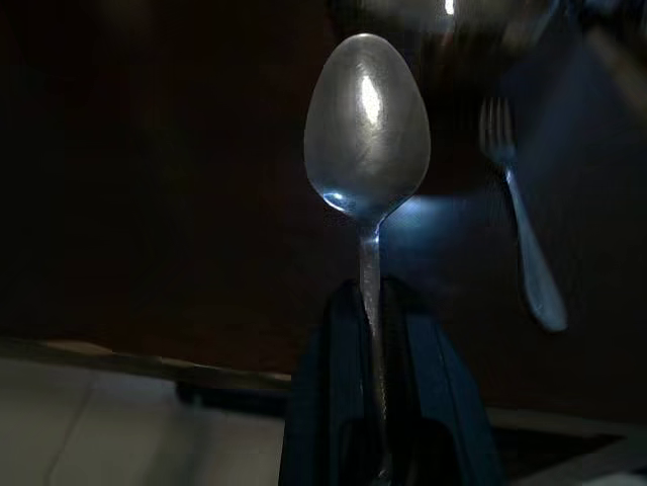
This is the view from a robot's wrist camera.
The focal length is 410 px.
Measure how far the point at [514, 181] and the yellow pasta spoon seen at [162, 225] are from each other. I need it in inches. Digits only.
no yellow pasta spoon in view
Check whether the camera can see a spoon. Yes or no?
yes
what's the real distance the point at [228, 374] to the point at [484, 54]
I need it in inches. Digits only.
8.4
